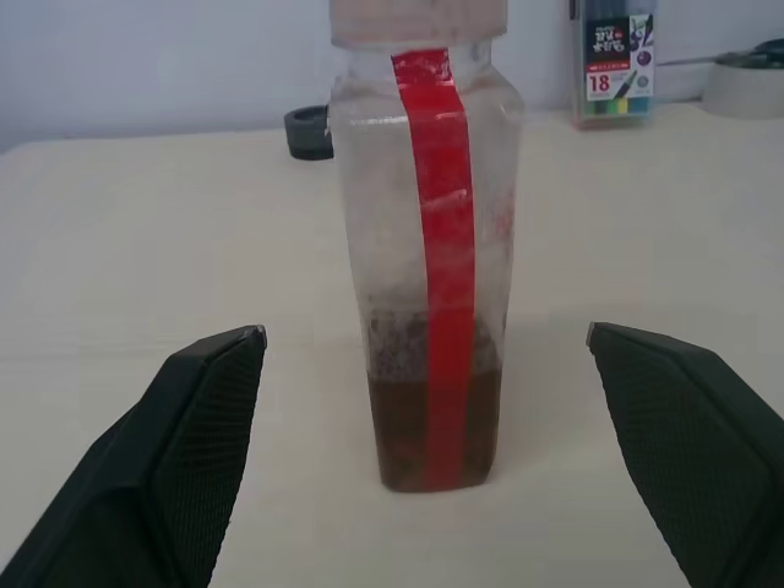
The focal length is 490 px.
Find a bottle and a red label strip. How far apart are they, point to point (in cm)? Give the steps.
Bottle: pixel (425, 119), depth ~ 11.0 cm
Red label strip: pixel (425, 82), depth ~ 11.1 cm
Difference across the image ~ 0.9 cm
Depth difference = 11.1 - 11.0 = 0.1 cm
Distance = sqrt(difference across the image**2 + depth difference**2) = sqrt(0.9**2 + 0.1**2) = 0.9 cm
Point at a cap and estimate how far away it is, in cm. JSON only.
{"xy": [445, 23], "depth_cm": 10.6}
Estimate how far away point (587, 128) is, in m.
0.47
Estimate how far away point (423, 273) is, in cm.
13.1
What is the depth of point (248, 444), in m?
0.09
